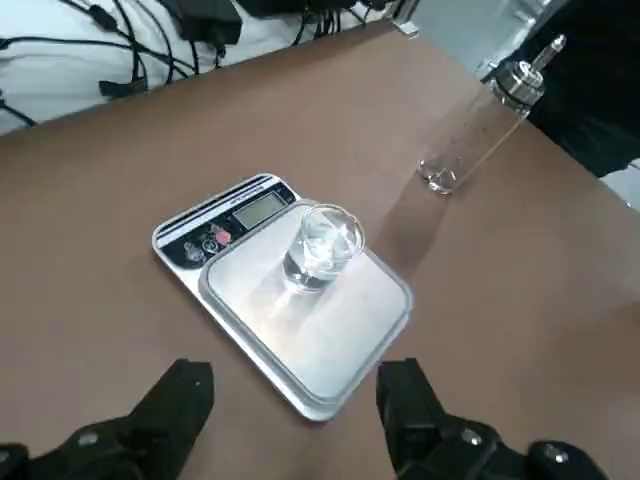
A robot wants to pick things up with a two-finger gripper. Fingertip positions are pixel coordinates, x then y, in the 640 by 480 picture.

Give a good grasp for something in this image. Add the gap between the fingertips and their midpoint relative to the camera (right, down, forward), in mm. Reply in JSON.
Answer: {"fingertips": [[286, 224], [358, 273]], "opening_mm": 70, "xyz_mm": [0, 4, 312]}

